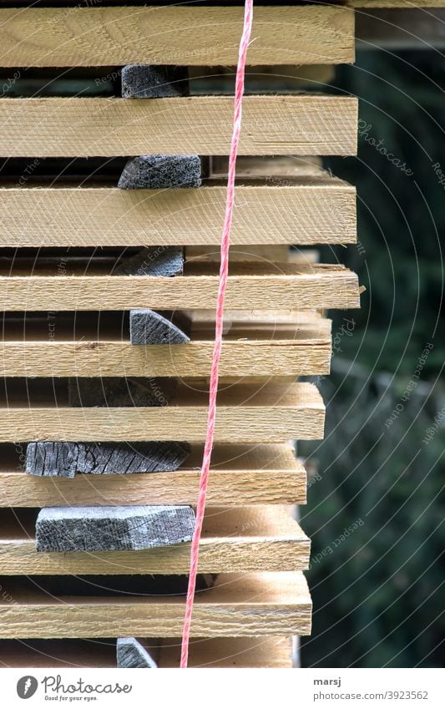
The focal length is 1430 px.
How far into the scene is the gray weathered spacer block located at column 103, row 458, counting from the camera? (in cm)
96.9 cm
